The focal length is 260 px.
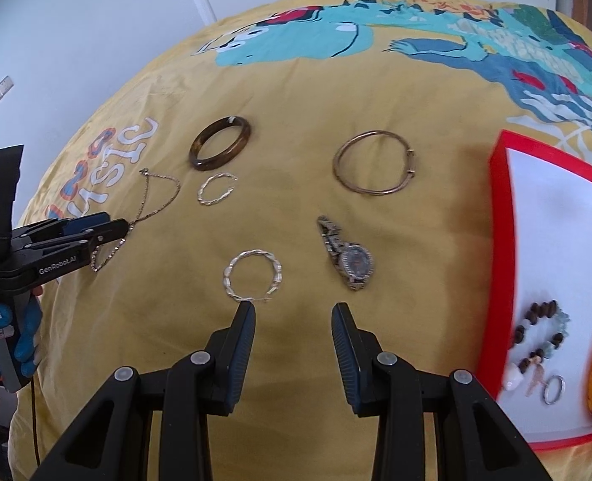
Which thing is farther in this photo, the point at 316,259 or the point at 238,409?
the point at 316,259

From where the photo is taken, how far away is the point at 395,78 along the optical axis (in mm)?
248

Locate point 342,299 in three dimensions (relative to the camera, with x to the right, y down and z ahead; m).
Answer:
(0.028, 0.036, 0.154)

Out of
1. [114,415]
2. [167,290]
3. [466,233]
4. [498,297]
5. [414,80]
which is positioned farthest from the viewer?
[414,80]

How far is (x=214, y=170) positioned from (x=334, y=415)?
0.748ft

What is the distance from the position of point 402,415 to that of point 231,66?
492 millimetres

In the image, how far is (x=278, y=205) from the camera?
0.654ft

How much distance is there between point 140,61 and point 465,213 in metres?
2.054

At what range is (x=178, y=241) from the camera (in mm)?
202

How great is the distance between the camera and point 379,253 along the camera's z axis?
0.535 ft

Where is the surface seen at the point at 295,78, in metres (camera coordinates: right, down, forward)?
(0.000, -0.210, 0.289)

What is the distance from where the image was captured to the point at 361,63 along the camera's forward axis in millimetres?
280

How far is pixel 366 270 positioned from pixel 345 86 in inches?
8.65

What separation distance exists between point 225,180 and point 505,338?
0.239 meters

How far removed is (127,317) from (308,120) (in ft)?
0.807

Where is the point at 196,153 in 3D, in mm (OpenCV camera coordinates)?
(-109, -96, 259)

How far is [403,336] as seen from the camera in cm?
13.2

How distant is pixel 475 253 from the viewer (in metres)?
0.141

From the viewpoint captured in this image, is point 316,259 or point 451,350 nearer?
point 451,350

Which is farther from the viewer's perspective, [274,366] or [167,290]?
[167,290]

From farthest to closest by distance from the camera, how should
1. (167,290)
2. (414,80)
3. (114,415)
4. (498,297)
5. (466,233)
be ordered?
(414,80) → (167,290) → (466,233) → (498,297) → (114,415)

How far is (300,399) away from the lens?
12.8cm

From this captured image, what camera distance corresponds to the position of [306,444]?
0.112 meters
